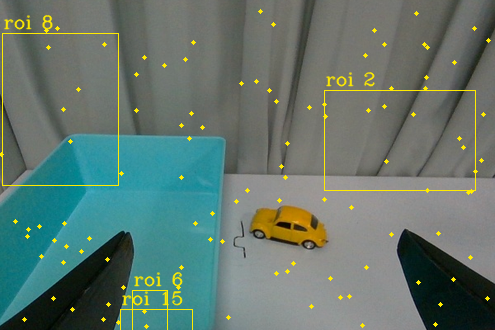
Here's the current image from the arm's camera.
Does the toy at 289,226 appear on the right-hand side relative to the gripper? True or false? true
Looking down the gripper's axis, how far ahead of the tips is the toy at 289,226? ~26.7 centimetres
